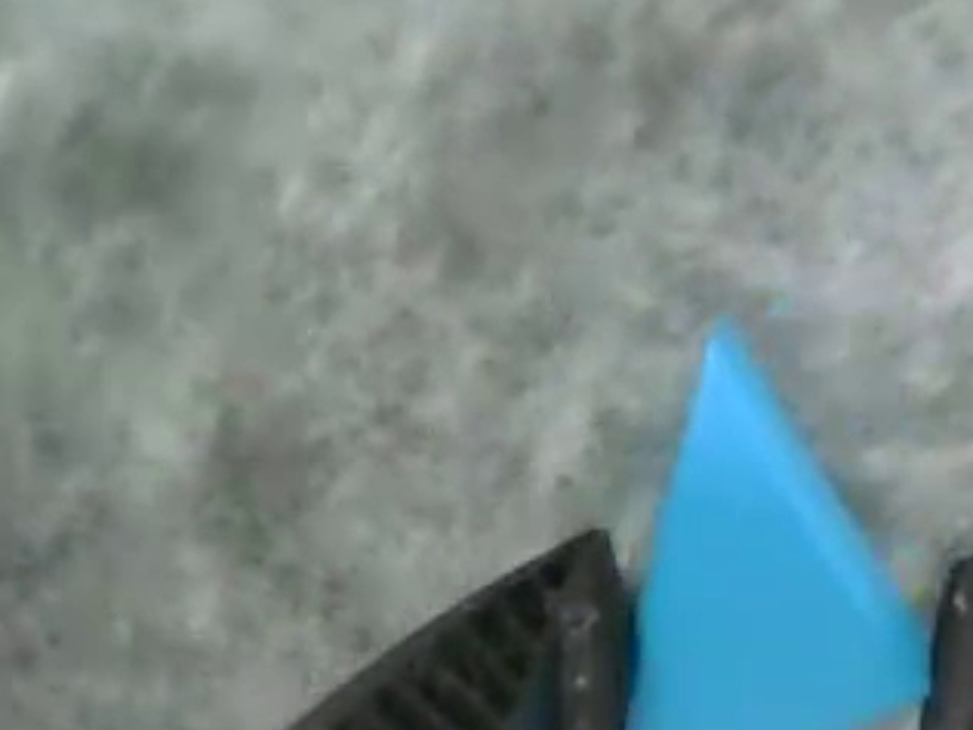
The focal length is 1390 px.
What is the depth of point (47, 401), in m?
0.13
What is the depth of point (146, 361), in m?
0.12
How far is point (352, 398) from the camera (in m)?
0.12
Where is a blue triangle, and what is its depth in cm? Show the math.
Pixel: (746, 599)
Endpoints: (647, 579), (928, 647)
Size in the image = sqrt((928 - 647)^2 + (647 - 579)^2) = 289 px
Actual size: about 2.6 cm
Depth = focal length * actual size / size in the image = 1390 * 2.6 / 289 = 12.5 cm
